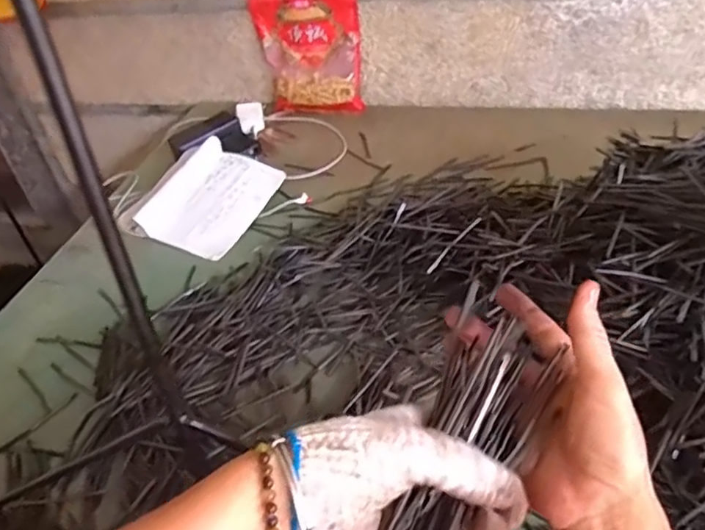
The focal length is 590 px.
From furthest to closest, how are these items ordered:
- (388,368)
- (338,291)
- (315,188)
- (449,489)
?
1. (315,188)
2. (338,291)
3. (388,368)
4. (449,489)

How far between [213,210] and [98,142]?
65.8 centimetres

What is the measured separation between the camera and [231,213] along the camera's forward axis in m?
0.93

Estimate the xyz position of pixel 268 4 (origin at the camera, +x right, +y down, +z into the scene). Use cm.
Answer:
(-16.3, -50.4, 113.1)

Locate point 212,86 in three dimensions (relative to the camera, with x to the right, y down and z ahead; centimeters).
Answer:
(-30.3, -38.6, 126.8)

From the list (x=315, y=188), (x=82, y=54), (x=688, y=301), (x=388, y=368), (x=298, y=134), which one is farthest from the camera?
(x=82, y=54)

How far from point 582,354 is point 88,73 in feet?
4.23

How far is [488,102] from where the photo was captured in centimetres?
114.9

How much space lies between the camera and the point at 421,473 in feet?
0.97

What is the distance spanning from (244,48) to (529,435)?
1.05 metres

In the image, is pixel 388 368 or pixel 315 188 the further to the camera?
pixel 315 188

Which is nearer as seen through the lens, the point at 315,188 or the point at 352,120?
the point at 315,188

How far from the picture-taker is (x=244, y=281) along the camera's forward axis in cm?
81.1

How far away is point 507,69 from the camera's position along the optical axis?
3.608ft

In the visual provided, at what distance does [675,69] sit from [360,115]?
573 millimetres

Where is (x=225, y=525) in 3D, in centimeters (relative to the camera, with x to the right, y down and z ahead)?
(-6.2, 12.6, 28.9)

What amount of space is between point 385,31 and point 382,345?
0.69 meters

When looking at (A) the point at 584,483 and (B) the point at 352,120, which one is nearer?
(A) the point at 584,483

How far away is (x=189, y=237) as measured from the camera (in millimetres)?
913

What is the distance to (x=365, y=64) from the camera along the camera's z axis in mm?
1167

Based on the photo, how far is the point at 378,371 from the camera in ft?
2.15

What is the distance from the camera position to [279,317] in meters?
0.75

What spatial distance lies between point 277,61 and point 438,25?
33.0cm
